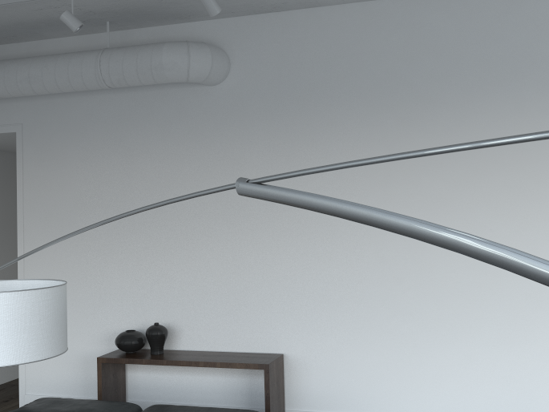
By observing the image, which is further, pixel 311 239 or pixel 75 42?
pixel 75 42

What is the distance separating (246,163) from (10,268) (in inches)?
133

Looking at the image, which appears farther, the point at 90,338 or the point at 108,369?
the point at 90,338

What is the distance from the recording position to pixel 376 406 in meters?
5.22

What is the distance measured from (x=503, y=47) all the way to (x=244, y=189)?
14.1ft

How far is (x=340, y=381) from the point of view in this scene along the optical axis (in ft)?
17.4

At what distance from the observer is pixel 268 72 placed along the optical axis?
5458mm

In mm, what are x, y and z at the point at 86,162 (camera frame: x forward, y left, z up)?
(5902, 1579, 366)

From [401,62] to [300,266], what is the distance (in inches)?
66.4

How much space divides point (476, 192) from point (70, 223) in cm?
327

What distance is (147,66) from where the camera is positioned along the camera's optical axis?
528cm

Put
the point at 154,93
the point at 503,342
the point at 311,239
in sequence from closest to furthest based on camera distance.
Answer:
the point at 503,342, the point at 311,239, the point at 154,93

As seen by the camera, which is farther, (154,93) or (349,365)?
(154,93)

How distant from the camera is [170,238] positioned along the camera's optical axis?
5683 mm

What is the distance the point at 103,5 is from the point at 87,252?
204 cm

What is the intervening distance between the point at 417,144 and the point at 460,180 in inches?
15.6

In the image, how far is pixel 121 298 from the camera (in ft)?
19.0

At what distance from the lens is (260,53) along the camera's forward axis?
548 cm

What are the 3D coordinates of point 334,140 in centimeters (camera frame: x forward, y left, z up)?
(531, -45, 49)

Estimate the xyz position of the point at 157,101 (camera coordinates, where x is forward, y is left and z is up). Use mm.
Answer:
(5723, 951, 850)

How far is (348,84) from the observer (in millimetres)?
5286

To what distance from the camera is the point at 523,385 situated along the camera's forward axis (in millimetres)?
4940

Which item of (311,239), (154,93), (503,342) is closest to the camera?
(503,342)
